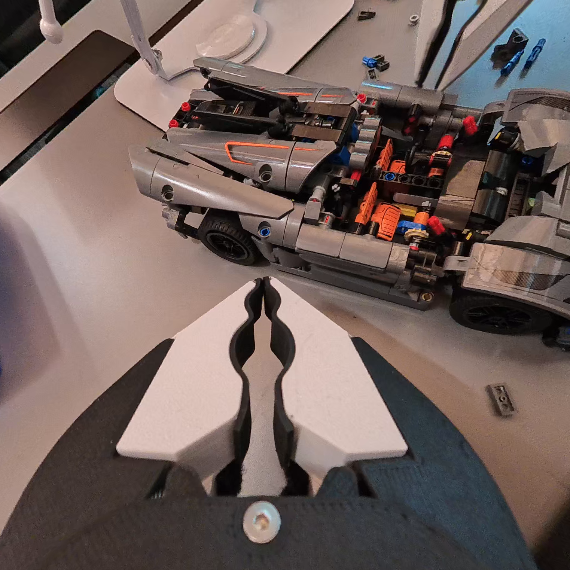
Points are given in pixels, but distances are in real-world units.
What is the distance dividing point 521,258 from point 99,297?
0.888 ft

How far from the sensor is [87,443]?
0.193 ft

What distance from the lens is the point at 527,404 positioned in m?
0.16

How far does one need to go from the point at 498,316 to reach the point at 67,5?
4.532 feet

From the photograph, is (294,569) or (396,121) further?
(396,121)

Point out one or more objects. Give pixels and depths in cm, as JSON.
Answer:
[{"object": "small grey plate", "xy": [502, 399], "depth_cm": 16.2}]

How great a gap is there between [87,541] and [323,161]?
18.1cm

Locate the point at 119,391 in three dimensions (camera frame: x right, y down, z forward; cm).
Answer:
(-4.3, 2.8, 7.2)

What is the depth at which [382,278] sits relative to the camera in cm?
17.0

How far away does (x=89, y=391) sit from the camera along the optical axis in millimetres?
200

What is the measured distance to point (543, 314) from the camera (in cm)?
14.8

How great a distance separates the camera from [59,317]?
0.23 metres

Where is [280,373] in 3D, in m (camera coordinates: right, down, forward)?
(-0.004, 0.057, 0.185)

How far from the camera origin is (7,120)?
1.170ft

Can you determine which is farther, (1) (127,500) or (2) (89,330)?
(2) (89,330)

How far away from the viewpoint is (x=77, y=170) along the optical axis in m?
0.30

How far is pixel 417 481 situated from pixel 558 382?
0.16 m

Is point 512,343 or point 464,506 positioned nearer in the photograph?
point 464,506
